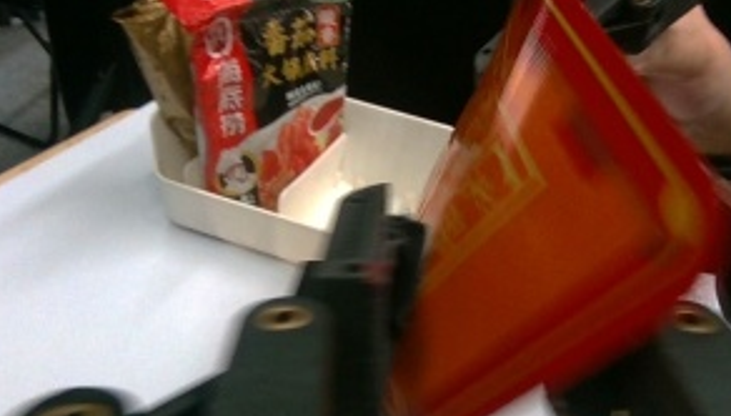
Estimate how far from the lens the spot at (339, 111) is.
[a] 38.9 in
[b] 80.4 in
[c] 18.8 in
c
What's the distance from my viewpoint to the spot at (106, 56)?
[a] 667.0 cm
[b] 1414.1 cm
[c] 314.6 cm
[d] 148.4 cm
d
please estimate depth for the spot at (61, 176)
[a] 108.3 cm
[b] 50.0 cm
b
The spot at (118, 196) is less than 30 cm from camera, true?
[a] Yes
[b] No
b
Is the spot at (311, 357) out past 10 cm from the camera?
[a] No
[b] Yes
a
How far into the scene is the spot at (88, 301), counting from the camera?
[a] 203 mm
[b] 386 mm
b
